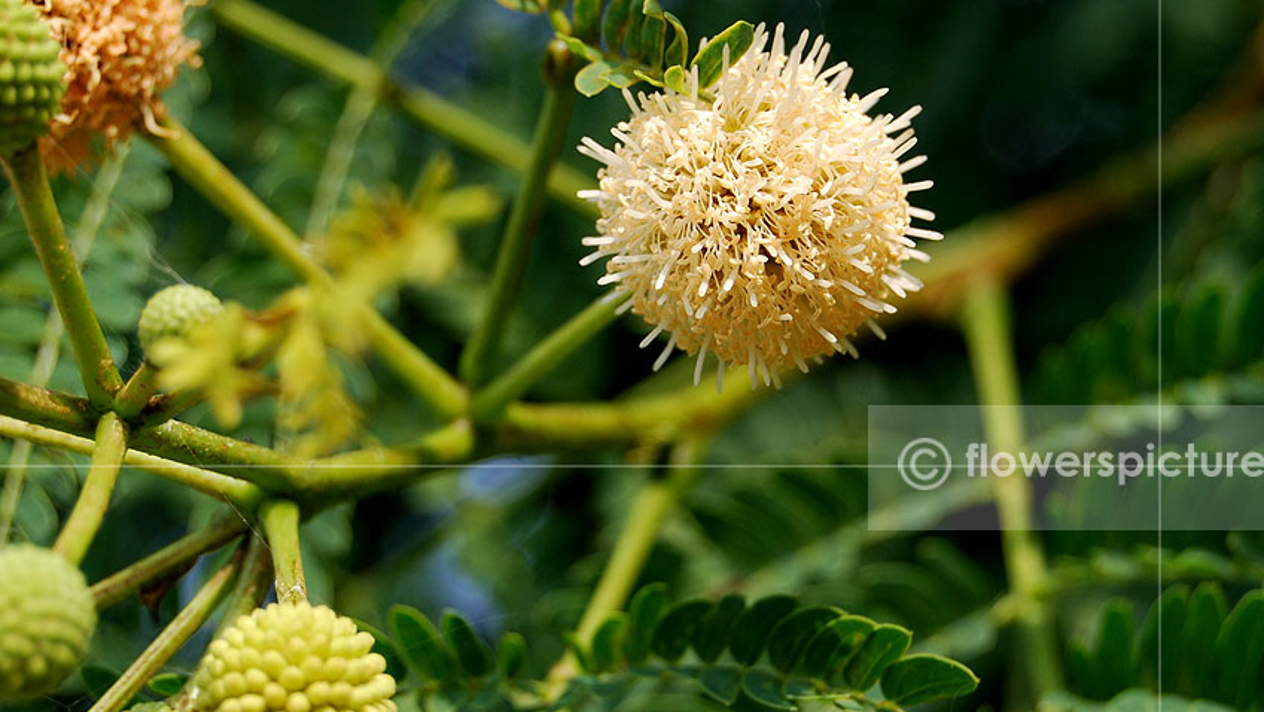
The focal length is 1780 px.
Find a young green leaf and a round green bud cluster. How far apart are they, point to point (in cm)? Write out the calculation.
Young green leaf: at (925, 679), depth ≈ 12.7 cm
Round green bud cluster: at (295, 685), depth ≈ 10.9 cm
Offset in the image plane ≈ 4.0 cm
Depth offset = 12.7 − 10.9 = 1.8 cm
Straight-line distance = √(offset in the image plane² + depth offset²) = √(4.0² + 1.8²) = 4.4 cm
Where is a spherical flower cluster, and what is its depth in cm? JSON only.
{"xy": [760, 209], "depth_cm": 11.9}
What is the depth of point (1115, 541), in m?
0.16
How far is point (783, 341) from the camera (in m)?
0.12
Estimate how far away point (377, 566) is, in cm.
17.0
